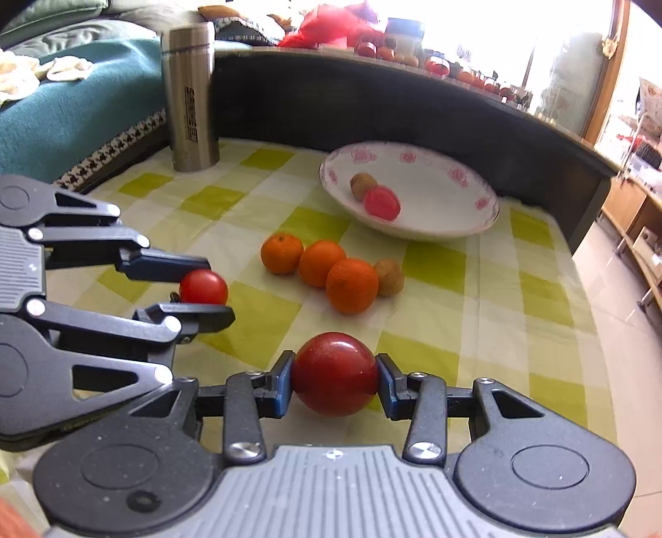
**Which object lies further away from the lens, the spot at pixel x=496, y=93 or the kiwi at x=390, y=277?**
The spot at pixel x=496, y=93.

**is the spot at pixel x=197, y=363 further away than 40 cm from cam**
No.

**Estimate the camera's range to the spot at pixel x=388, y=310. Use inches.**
8 in.

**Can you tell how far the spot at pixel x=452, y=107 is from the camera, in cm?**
29 cm.

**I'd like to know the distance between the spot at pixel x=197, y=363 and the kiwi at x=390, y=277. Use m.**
0.14 m.

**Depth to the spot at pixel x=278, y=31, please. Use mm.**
1068 mm.

